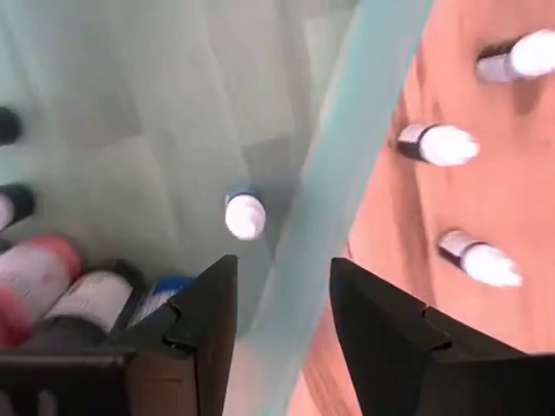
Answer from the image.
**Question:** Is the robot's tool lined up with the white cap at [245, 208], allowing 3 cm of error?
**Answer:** Yes

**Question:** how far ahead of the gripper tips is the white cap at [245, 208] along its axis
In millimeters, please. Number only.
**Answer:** 56

